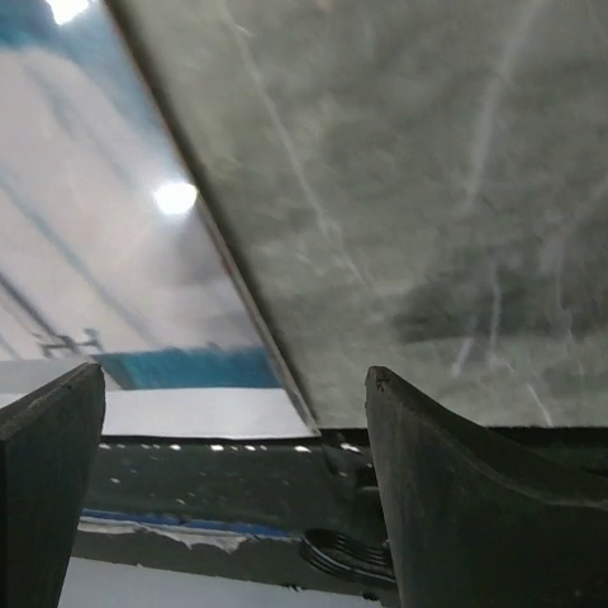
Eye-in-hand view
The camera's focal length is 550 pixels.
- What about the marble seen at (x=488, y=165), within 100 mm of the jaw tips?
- yes
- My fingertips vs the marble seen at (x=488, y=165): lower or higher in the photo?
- lower
